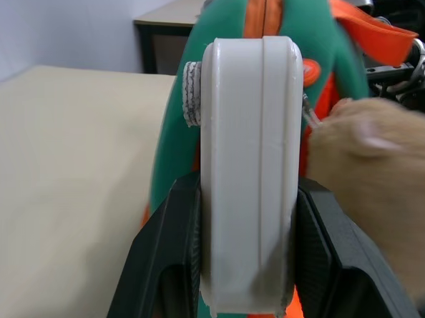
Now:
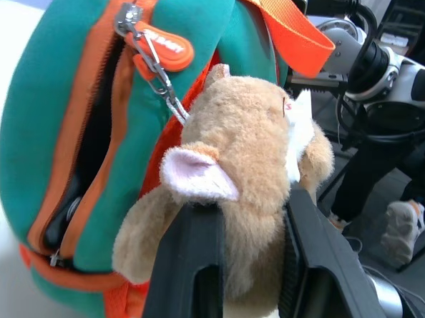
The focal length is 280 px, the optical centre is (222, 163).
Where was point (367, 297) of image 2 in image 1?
on the gripper
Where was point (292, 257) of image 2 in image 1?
on the gripper
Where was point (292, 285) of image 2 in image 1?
on the gripper
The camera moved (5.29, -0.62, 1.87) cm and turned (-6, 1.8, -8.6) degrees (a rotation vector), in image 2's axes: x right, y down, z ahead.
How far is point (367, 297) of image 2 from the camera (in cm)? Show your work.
In image 1: it moves with the camera, so can't triangulate
Depth by eye ≈ 5.7 cm
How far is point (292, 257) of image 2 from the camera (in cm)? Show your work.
In image 1: it moves with the camera, so can't triangulate
Depth by eye ≈ 6.5 cm
